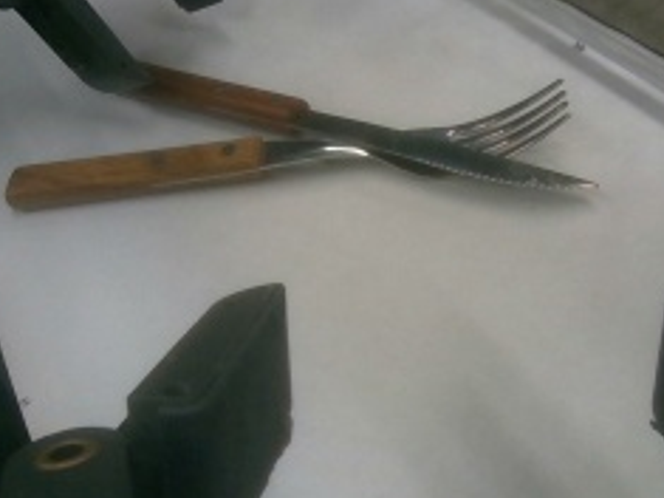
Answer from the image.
1. Depth of pixel [24, 244] from the viewer? Give it in cm. No need to be exact. Write numbers in words.
Twenty-four centimetres
2. Checking: how far is the fork located at [247, 157] from pixel [360, 247]? Give it in cm. No need to be exact. Write numbers in words.
Five centimetres
3. Which is the far one, pixel [300, 72] or the fork located at [247, 157]?
Pixel [300, 72]
